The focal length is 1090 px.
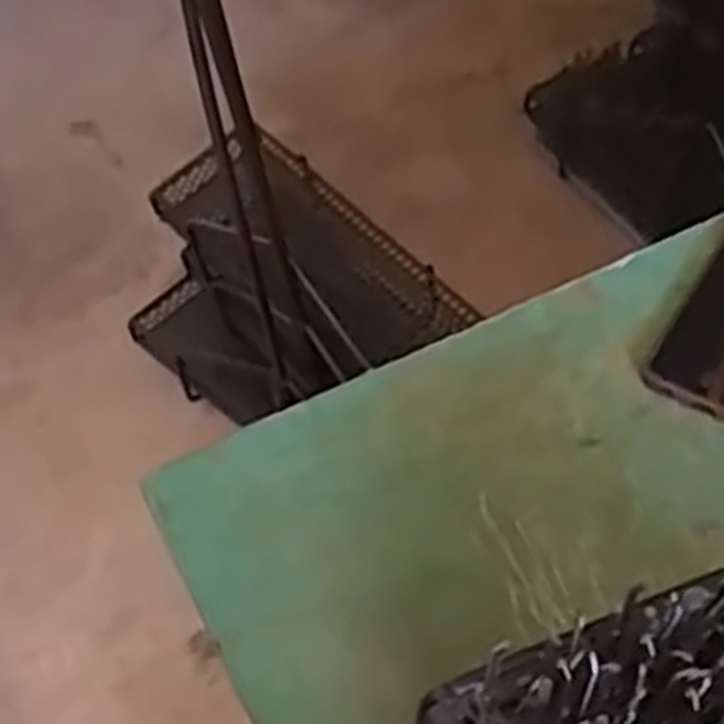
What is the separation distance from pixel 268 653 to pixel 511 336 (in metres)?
0.22

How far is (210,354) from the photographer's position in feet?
4.17

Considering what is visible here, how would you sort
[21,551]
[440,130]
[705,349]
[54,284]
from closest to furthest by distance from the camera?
[705,349]
[21,551]
[54,284]
[440,130]

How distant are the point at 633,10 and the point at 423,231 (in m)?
0.46

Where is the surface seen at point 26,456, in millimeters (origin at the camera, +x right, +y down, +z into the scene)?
(-404, 114, 1306)

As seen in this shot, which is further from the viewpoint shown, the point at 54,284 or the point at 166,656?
the point at 54,284

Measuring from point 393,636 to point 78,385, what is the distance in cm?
98.0

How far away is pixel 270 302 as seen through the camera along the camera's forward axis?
1.02m

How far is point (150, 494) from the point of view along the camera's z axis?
53.8cm

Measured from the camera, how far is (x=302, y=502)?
53.3 cm

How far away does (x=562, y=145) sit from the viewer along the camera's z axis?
61.10 inches

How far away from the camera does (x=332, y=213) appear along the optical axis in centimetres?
116.6

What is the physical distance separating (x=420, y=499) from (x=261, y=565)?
8.5 centimetres

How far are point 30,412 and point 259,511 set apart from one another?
36.03 inches

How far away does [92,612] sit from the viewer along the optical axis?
1.18 m

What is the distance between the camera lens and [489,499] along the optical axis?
52.9cm

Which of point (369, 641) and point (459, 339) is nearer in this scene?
point (369, 641)

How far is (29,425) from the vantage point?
134.0 cm

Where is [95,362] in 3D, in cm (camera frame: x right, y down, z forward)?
(-34.3, 0.1, 140.7)

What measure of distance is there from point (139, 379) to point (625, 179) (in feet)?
2.30

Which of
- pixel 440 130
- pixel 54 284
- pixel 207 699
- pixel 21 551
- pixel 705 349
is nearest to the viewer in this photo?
pixel 705 349

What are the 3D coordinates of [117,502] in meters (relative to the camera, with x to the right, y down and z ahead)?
(-0.286, 0.164, 1.266)

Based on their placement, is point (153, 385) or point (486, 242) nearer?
point (153, 385)
